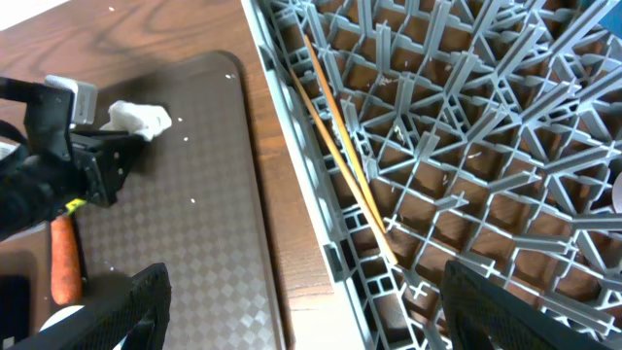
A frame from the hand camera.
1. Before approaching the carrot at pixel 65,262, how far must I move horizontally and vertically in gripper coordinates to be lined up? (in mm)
Aligning the claw with the carrot at pixel 65,262 in the gripper frame takes 304 mm to the left and 191 mm down.
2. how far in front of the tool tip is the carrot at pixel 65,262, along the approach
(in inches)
The remaining forward travel before the fingers are even with the carrot at pixel 65,262 is 9.3 in.
